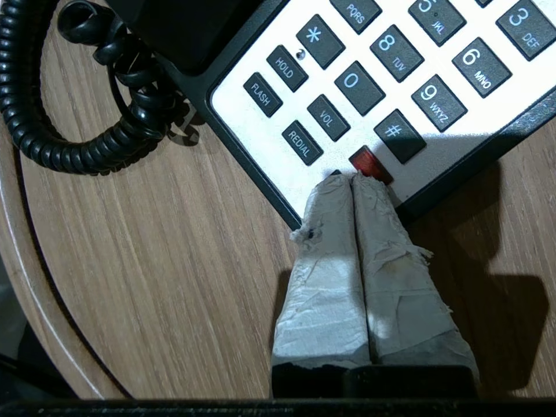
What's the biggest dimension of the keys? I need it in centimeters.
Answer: 1.5 centimeters
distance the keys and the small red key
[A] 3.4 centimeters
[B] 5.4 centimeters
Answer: A
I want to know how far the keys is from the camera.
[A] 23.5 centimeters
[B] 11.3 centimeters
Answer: B
